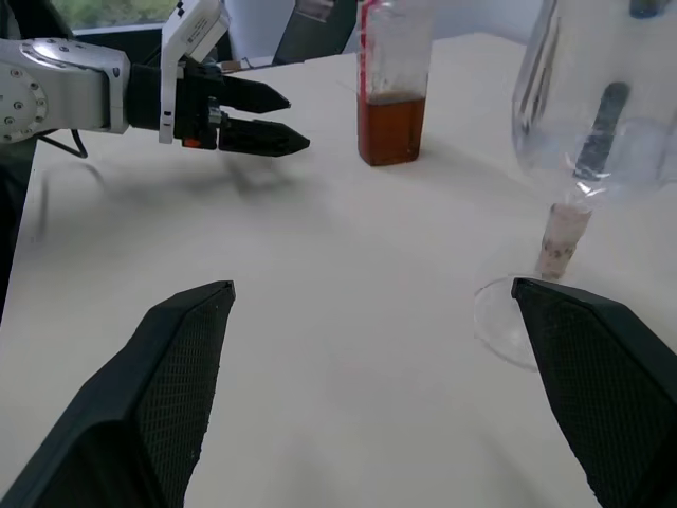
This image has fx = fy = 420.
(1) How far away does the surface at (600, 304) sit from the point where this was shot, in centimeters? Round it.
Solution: 7 centimeters
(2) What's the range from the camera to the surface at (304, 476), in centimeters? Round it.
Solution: 17 centimeters
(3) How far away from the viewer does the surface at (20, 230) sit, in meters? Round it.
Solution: 0.31 meters
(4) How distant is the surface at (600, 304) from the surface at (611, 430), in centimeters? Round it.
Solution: 2 centimeters
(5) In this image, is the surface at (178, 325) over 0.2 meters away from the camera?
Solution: No
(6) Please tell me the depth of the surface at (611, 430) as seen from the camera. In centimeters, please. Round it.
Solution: 7 centimeters
